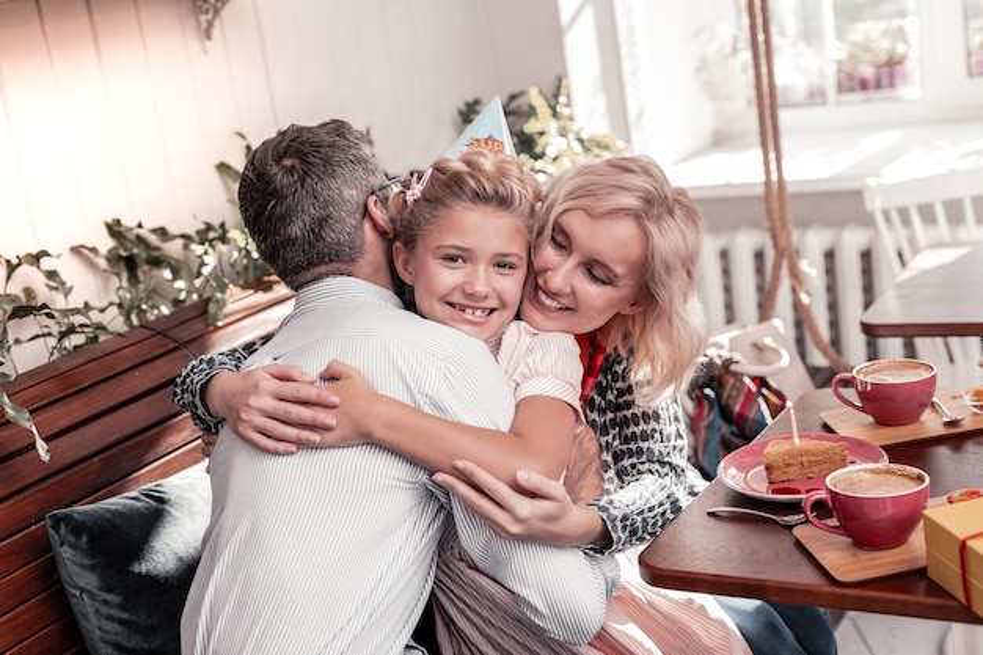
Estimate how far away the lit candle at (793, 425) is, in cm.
169.5
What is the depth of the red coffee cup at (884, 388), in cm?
178.7
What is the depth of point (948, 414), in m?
1.780
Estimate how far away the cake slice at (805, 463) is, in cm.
164.4
